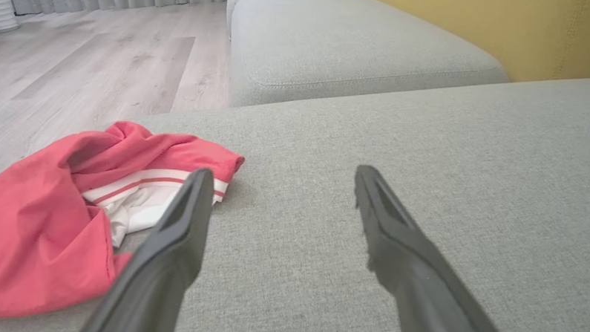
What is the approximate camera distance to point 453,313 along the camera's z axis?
2.47 inches

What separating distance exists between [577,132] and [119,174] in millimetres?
459

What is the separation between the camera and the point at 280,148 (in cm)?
38.5

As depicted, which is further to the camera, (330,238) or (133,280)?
(330,238)

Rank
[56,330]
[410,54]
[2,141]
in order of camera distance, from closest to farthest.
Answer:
[56,330], [410,54], [2,141]

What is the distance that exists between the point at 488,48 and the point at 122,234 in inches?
34.35

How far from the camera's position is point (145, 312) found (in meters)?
0.065

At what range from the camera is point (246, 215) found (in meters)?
0.299

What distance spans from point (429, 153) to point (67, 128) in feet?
4.322

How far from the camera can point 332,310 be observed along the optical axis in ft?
0.763

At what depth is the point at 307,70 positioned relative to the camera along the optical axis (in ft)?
2.268

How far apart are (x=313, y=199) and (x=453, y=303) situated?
0.249 m

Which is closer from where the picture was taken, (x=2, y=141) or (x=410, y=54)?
(x=410, y=54)

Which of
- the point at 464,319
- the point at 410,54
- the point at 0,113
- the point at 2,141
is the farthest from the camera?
the point at 0,113

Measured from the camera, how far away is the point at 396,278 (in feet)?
0.262

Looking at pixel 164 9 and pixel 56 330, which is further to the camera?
pixel 164 9

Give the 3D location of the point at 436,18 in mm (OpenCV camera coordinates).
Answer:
(415, -433, 1047)

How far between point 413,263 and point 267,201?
243 millimetres

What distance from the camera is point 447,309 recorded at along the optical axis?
64 mm

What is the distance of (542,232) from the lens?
276 millimetres

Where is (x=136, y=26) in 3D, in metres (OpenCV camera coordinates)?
(-1.202, -1.058, 2.639)

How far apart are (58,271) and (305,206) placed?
0.594ft

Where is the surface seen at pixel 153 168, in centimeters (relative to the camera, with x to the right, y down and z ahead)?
(-12.8, 0.3, 32.5)
